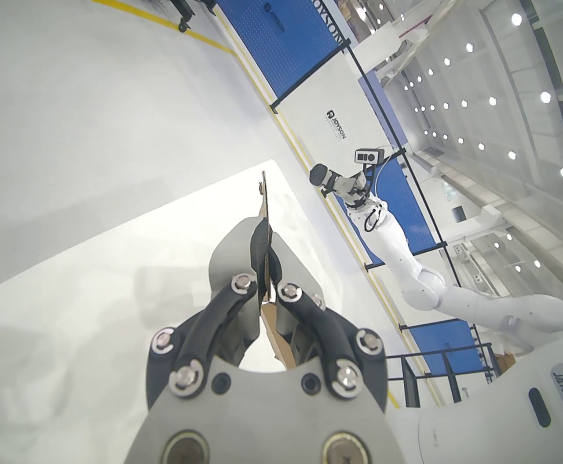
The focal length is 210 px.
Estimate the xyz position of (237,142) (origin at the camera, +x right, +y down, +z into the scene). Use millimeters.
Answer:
(-277, -837, 1867)

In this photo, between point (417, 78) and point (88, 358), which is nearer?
point (88, 358)

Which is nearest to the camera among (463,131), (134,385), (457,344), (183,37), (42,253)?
(134,385)

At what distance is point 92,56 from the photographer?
1.008m

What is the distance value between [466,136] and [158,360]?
7094 millimetres

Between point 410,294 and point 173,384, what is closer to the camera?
point 173,384

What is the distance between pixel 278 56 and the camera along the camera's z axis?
2.628 m

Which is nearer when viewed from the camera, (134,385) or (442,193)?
(134,385)

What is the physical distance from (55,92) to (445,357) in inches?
123.17

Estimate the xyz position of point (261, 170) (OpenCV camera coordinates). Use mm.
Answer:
(-24, -199, 641)

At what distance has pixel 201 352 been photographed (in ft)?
0.208

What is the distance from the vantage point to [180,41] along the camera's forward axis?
1743mm

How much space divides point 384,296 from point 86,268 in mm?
4040

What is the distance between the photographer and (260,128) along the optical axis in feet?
7.701

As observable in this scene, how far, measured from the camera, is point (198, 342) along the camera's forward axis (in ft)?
0.217

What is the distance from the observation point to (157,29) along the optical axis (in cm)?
153.8

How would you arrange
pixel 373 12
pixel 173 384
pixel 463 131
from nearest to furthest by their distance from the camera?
1. pixel 173 384
2. pixel 373 12
3. pixel 463 131

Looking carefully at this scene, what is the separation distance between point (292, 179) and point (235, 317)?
2.553 m

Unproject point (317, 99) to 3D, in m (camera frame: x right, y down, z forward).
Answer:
(0.641, -1.777, 2.694)

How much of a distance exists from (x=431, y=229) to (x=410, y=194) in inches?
24.92

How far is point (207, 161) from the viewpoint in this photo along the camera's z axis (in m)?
1.450

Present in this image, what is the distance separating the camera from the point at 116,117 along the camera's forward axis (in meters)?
1.010

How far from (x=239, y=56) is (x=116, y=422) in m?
3.681
